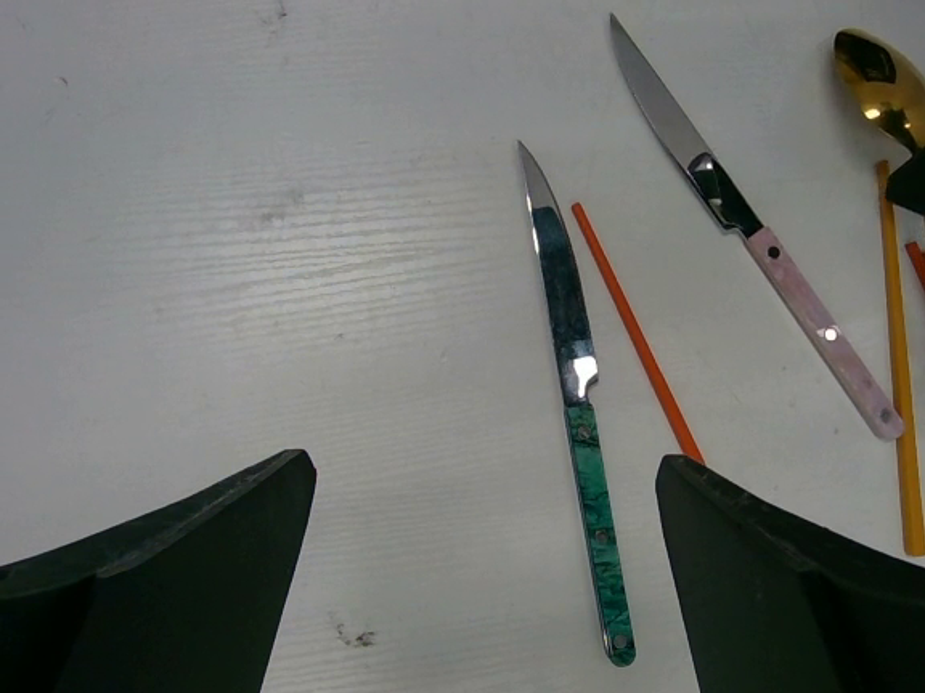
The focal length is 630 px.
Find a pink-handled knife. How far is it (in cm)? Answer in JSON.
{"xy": [803, 303], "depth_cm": 29.0}
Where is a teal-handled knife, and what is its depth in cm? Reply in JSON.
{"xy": [598, 530], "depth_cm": 27.3}
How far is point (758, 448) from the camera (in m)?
0.287
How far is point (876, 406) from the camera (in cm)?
28.9
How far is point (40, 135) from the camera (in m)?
0.261
